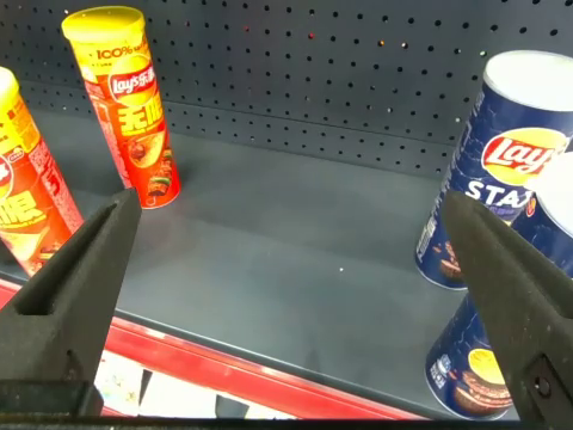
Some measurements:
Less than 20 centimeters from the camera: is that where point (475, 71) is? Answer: Nope
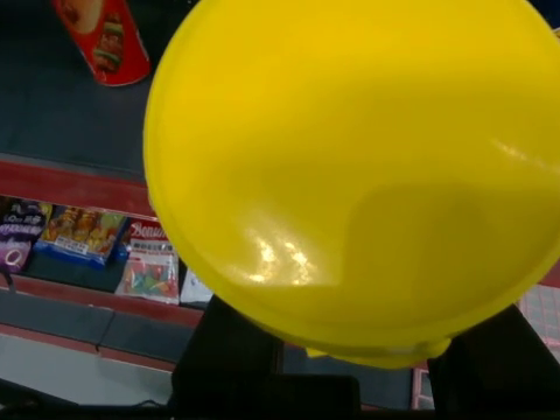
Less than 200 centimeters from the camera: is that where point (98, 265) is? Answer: Yep
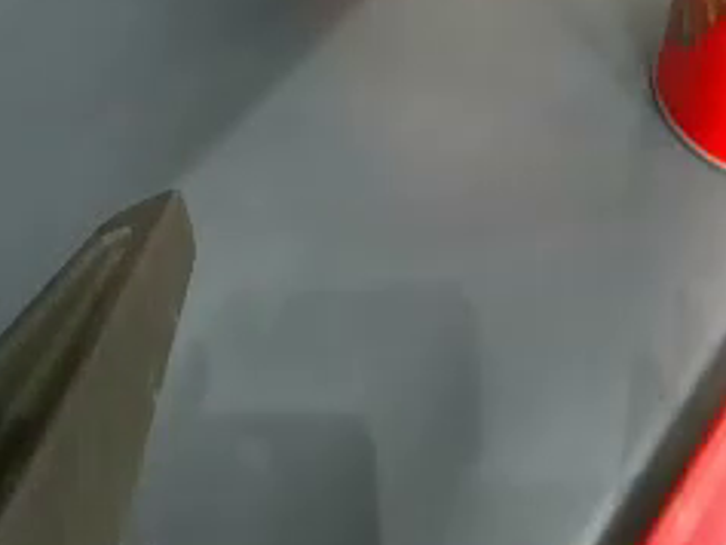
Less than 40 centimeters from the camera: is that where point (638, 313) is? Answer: Yep
